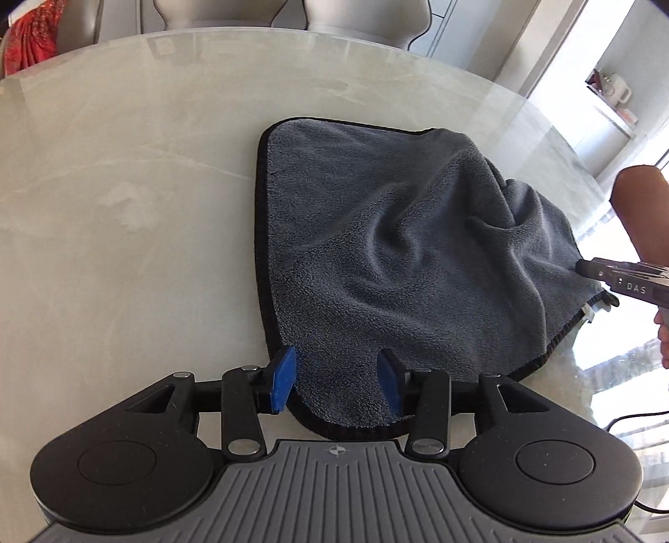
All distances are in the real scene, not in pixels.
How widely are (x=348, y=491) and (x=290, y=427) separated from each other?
0.355 ft

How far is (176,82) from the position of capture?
275mm

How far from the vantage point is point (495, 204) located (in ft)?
0.775

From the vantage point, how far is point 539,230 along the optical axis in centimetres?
24.1

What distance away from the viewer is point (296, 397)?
0.155 m

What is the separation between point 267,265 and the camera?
0.188 meters

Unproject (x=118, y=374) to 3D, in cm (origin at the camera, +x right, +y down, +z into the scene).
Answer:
(-11.8, 5.1, 13.5)

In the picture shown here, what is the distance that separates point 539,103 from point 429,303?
144.7 cm

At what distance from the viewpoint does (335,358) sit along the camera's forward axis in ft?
0.558

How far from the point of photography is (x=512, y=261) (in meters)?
0.218

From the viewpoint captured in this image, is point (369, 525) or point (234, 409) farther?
point (234, 409)

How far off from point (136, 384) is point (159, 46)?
0.492 meters

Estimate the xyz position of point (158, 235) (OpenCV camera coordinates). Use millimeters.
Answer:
(-116, -30, 181)

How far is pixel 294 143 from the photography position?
0.247m

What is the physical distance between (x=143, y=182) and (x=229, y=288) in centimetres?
11.8

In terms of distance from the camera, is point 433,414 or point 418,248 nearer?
point 433,414

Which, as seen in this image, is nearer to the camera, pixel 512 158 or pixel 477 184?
pixel 477 184

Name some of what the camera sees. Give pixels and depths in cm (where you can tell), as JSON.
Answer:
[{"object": "shelf", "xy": [608, 139]}, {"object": "pale marble table", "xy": [125, 189], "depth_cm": 19.2}, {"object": "grey towel", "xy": [396, 233], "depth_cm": 21.9}]
